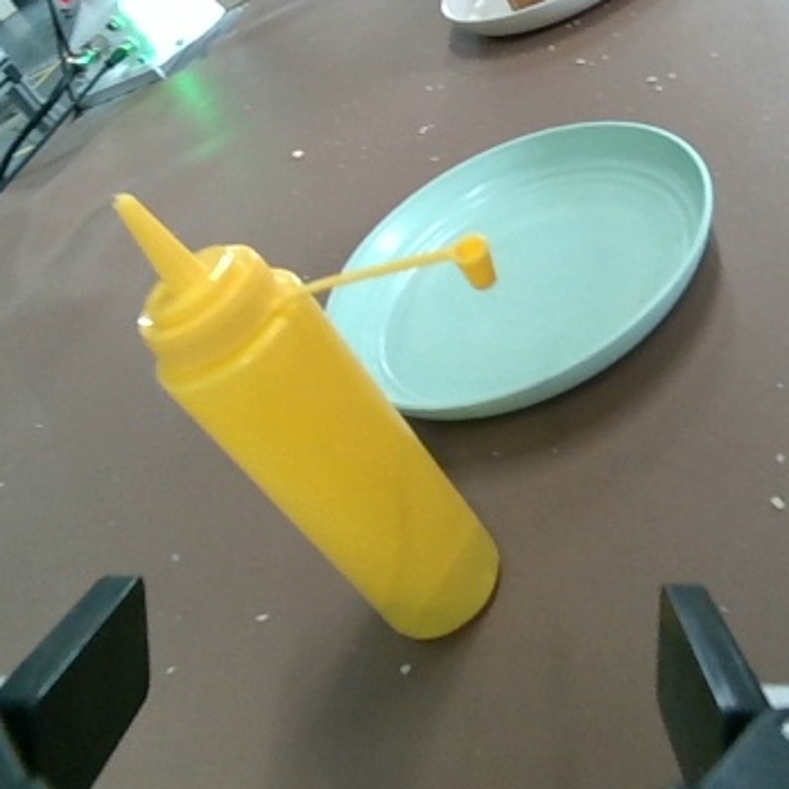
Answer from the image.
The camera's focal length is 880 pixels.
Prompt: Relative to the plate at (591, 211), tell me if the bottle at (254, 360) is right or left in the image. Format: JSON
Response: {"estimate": "left"}

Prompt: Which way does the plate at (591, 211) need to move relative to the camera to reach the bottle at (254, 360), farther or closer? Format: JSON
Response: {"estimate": "closer"}

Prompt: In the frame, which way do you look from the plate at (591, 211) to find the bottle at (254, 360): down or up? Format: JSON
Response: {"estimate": "down"}

